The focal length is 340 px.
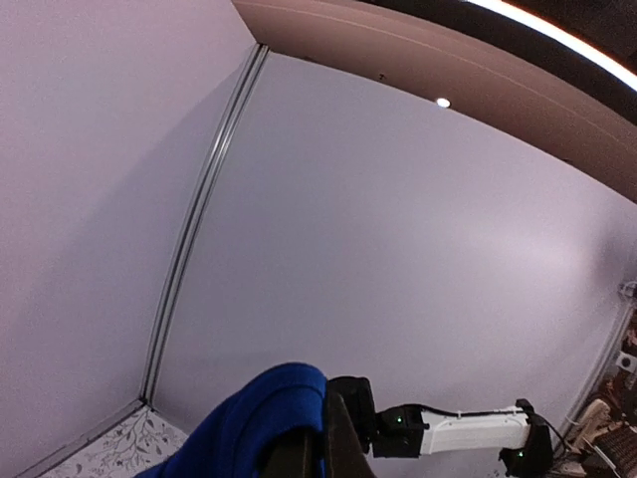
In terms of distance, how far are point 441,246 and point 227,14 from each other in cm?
61.9

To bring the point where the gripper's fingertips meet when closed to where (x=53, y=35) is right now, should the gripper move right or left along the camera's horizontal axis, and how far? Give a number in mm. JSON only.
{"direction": "left", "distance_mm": 296}

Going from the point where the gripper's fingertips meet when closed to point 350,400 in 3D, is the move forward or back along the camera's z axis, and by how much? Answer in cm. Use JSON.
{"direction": "forward", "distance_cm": 34.8}

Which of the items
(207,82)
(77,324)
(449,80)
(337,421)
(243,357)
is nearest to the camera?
(337,421)

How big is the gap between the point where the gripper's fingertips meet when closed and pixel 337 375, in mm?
646

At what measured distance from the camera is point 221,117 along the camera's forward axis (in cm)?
69.4

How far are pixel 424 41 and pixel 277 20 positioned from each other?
122.4 cm

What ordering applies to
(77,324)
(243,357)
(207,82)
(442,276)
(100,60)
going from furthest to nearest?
(243,357), (442,276), (207,82), (77,324), (100,60)

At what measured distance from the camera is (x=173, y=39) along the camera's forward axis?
1.470 feet

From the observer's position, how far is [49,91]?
288mm

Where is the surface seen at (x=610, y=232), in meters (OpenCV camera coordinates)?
(0.674, -0.005, 0.574)

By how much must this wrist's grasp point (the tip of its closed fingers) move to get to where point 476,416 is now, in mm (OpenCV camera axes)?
(249, 231, 342)

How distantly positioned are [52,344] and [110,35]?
1.549 feet

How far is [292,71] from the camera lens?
27.75 inches

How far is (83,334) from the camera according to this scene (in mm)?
490

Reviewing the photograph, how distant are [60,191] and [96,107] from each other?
0.124 m

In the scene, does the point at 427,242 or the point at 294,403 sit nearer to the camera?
the point at 294,403

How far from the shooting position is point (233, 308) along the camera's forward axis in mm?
729

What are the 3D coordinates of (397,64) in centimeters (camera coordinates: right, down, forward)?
(66.9, -139.3, 248.7)

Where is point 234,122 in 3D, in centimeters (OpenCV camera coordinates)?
(-18.3, -25.1, 72.0)

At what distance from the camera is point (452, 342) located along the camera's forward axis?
644 mm

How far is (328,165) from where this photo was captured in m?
0.691

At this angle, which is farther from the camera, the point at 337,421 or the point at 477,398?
the point at 477,398

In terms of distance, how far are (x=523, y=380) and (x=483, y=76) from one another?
86.66 inches

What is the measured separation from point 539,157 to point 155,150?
765 mm

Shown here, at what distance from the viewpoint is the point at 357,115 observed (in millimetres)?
680

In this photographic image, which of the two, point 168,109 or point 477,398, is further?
point 477,398
